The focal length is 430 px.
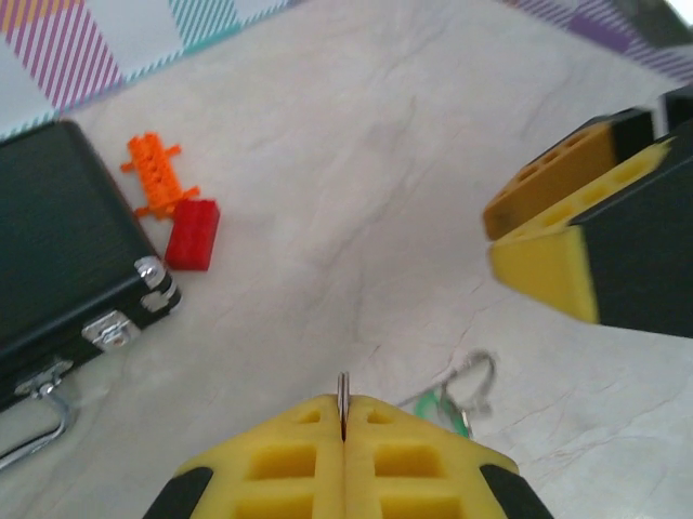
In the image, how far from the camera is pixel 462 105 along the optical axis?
0.466m

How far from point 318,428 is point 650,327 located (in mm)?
112

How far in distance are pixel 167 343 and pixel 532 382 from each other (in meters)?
0.273

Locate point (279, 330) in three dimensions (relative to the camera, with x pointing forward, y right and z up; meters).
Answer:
(0.330, -0.047, -0.054)

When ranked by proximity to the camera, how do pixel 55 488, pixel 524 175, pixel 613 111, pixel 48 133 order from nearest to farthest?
pixel 524 175 → pixel 55 488 → pixel 48 133 → pixel 613 111

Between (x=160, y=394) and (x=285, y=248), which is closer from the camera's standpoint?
(x=160, y=394)

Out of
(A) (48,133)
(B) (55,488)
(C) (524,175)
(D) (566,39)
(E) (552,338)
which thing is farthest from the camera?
(D) (566,39)

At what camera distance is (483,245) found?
1.205ft

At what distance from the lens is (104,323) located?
284 millimetres

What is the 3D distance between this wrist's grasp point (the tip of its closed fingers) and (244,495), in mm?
38

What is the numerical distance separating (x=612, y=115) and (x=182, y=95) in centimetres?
44.4

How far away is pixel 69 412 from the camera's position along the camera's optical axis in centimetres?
28.8

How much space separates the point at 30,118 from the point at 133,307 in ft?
1.118

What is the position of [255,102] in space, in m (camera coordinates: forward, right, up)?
(0.476, -0.096, 0.178)

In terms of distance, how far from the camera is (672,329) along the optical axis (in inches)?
4.98

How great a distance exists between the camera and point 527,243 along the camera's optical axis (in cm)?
14.1

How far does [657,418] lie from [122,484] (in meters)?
0.362

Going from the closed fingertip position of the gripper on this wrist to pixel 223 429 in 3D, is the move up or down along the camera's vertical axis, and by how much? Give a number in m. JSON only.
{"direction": "down", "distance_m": 0.081}

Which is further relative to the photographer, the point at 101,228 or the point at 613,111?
the point at 613,111

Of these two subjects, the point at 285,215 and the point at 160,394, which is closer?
the point at 160,394

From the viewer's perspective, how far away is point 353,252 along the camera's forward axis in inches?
14.42

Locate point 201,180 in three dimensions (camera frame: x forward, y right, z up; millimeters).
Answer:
(414, -135, 79)

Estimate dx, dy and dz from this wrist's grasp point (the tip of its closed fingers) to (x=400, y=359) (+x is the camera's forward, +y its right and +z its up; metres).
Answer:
(0.222, 0.043, -0.038)

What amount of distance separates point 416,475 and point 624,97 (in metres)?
0.546

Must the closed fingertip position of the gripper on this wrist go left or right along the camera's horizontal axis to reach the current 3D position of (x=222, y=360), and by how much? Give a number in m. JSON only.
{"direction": "left", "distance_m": 0.089}

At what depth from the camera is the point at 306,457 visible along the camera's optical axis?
2.78 inches

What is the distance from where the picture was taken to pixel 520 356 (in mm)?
314
